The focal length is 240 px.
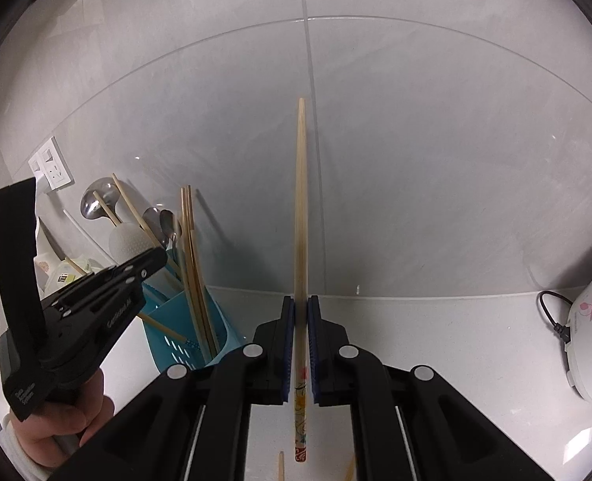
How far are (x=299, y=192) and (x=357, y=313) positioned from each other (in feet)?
0.807

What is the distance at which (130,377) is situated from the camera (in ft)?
0.905

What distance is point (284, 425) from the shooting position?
0.750 ft

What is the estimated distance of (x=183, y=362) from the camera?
237 millimetres

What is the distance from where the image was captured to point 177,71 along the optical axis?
153mm

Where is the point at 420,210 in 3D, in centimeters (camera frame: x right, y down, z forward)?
(12.5, -3.1, 22.0)

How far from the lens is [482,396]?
7.80 inches

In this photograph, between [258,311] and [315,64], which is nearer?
[315,64]

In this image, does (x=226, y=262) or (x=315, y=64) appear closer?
(x=315, y=64)

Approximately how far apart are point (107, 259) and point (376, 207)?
52.9cm

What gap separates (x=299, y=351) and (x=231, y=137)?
18.0cm

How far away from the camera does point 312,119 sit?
177mm

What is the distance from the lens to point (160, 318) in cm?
22.3

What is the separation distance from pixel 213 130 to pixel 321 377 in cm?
20.8

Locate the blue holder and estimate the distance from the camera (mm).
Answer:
(187,323), 240 mm

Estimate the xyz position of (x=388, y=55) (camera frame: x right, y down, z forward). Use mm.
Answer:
(65, -134, 127)

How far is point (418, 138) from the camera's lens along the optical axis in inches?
6.67

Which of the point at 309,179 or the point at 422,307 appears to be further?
the point at 422,307
